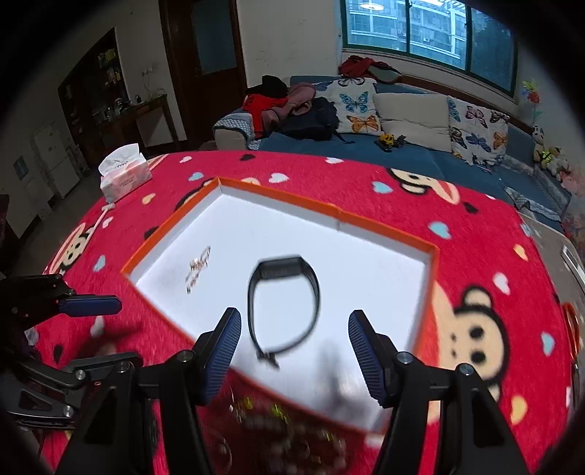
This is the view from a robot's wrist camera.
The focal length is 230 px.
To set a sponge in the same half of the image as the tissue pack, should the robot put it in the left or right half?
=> left
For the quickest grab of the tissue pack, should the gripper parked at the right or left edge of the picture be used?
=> left
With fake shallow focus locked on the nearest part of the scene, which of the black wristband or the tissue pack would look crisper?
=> the black wristband
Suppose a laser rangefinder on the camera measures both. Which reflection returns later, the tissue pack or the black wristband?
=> the tissue pack
